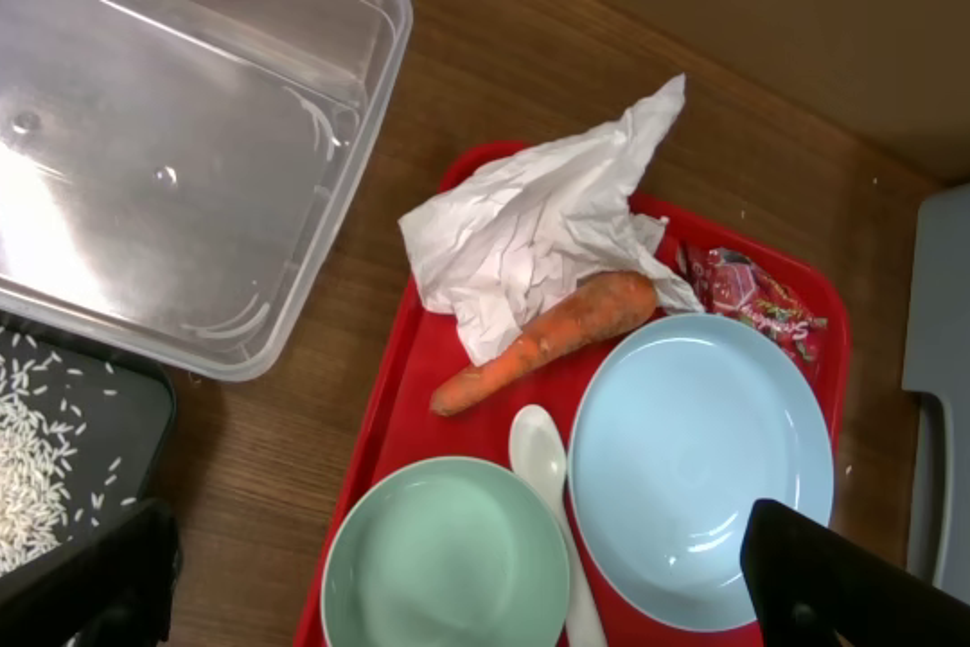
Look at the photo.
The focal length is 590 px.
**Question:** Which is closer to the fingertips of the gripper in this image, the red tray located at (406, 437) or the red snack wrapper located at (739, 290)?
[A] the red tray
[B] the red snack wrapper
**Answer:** A

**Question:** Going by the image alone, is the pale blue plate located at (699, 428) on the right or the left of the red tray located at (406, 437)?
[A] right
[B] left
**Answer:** A

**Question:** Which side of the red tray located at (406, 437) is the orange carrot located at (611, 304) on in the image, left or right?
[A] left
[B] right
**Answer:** B

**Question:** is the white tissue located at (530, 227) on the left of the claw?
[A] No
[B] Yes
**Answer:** A

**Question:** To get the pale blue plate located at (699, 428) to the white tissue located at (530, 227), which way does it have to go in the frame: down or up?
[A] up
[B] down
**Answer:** A

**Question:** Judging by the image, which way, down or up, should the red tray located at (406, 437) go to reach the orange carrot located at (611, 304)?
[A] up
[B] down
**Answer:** A

